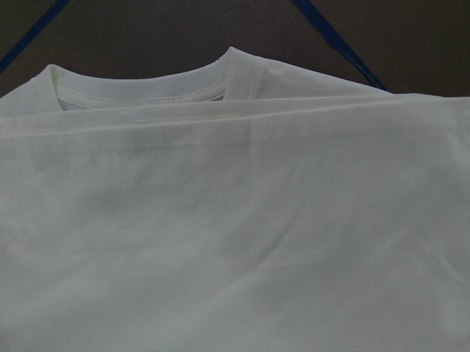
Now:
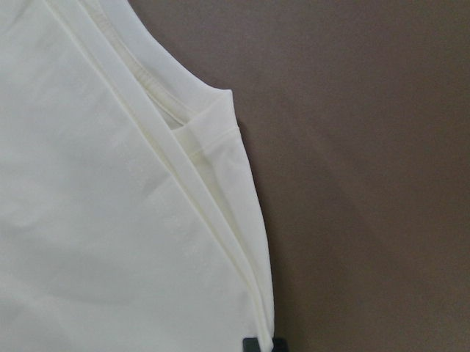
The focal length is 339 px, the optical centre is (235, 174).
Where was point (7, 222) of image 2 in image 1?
out of view
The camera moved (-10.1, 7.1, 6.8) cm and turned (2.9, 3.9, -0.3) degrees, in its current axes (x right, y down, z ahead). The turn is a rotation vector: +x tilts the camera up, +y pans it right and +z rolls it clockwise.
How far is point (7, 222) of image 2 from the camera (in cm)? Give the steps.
Same point in image 1: out of view, so can't triangulate
Depth by eye ≈ 23.4 cm
